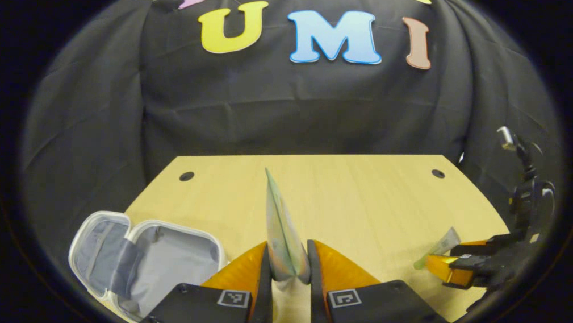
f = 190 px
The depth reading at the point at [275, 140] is 86.9 cm.
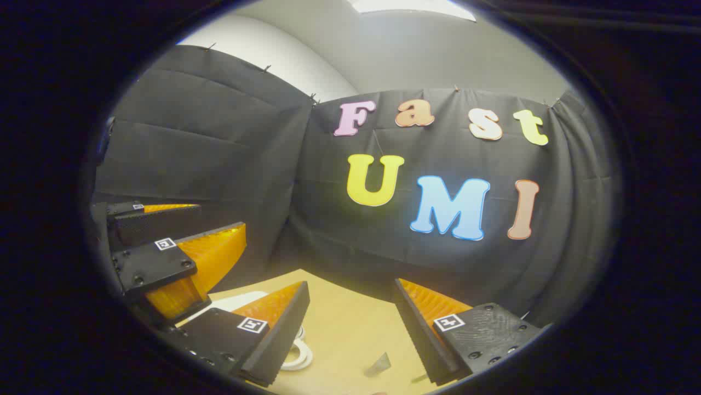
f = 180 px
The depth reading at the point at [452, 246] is 66.2 cm.
